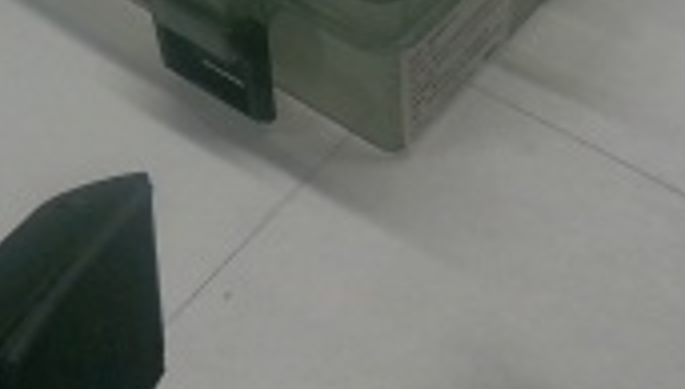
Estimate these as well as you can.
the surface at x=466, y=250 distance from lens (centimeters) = 16
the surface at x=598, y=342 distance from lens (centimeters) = 15
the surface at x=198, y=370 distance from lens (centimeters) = 15
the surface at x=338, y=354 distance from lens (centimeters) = 15
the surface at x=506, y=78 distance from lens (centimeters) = 18
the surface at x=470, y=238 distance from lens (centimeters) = 16
